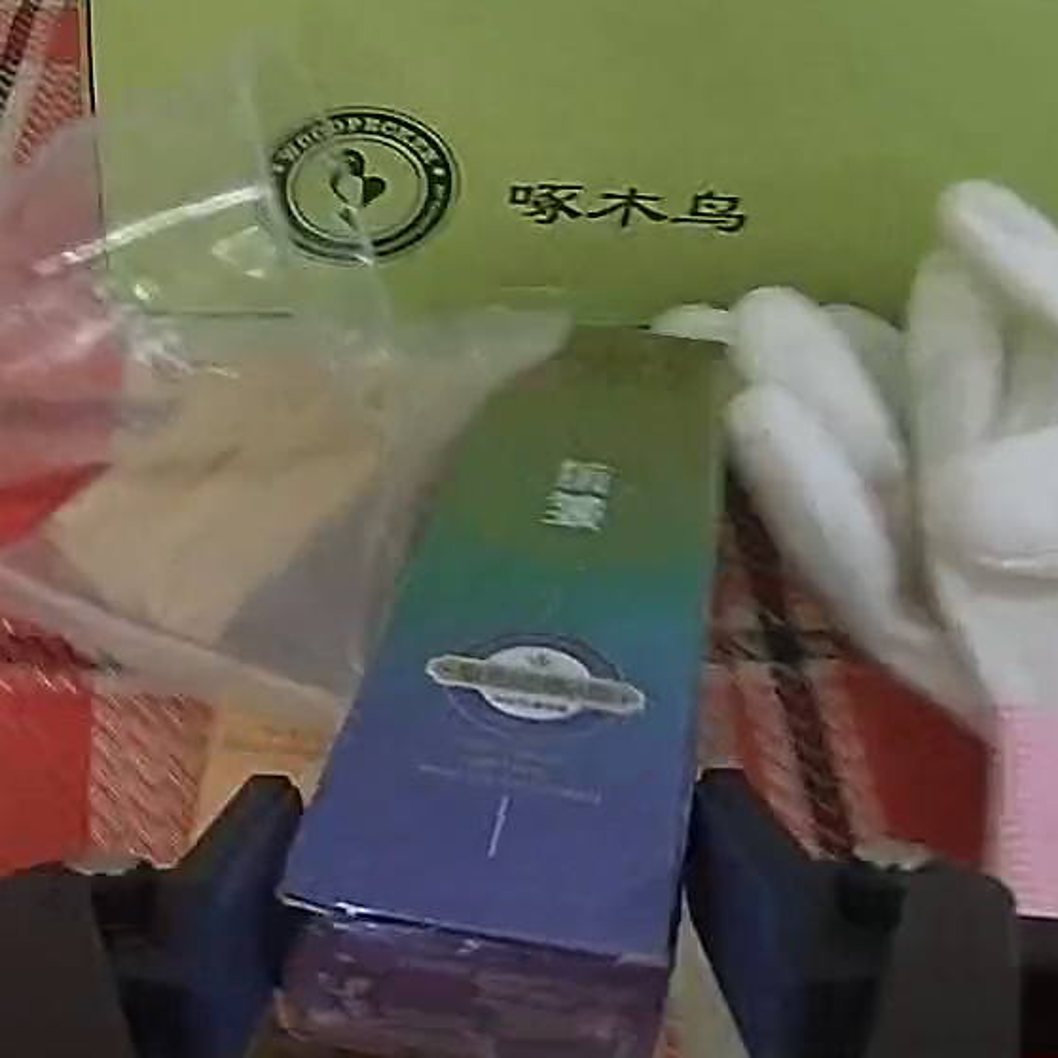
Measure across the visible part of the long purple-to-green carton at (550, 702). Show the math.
True span ≈ 3.5 cm
Endpoints: (366, 679), (697, 721)
Span in the image = sqrt((697 - 366)^2 + (721 - 679)^2) = 334 px
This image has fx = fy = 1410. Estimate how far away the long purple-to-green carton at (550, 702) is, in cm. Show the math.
Depth = focal length * true span / span in the image = 1410 * 3.5 / 334 = 14.8 cm
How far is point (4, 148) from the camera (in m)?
0.297
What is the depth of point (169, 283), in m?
0.255
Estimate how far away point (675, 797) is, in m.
0.137
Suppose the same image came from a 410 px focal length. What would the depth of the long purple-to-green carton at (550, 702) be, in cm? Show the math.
Depth = focal length * true span / span in the image = 410 * 3.5 / 334 = 4.3 cm
